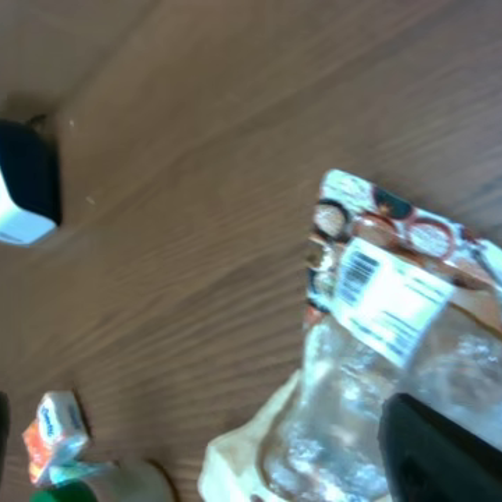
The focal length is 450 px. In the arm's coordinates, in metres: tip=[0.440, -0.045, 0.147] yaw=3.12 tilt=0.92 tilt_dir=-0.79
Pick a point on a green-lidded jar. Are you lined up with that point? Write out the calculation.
Green-lidded jar: at (131, 481)
Going straight down, the gripper lands at: (414, 369)
Offset right in the image ≈ -0.194 m
Offset up in the image ≈ -0.090 m
Image right, in the arm's axes = (cos(yaw), sin(yaw)) = (cos(3.12), sin(3.12)) = (-1.000, 0.022)
Image up, in the arm's axes = (-sin(yaw), cos(yaw)) = (-0.022, -1.000)
Move = offset right × image right + offset up × image up = -0.194 × (-1.000, 0.022) + (-0.090) × (-0.022, -1.000) = (0.196, 0.086) m
Goal = tip + move = (0.440, -0.045) + (0.196, 0.086) = (0.636, 0.041) m
Length of the move = √(0.196² + 0.086²) = 0.214 m
Lined up (within 0.02 m)? 0.214 ≥ 0.02, so no
